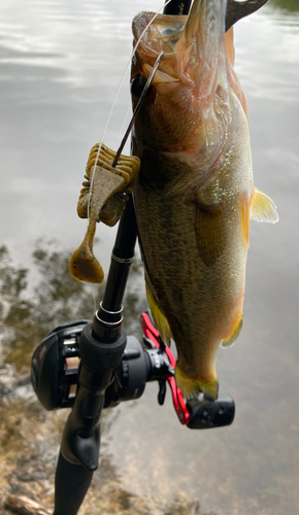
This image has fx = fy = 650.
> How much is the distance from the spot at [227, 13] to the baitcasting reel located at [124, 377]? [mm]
203 mm
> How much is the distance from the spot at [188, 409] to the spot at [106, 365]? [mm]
62 mm
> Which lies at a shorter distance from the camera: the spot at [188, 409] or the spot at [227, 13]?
The spot at [227, 13]
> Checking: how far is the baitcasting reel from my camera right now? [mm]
355 mm
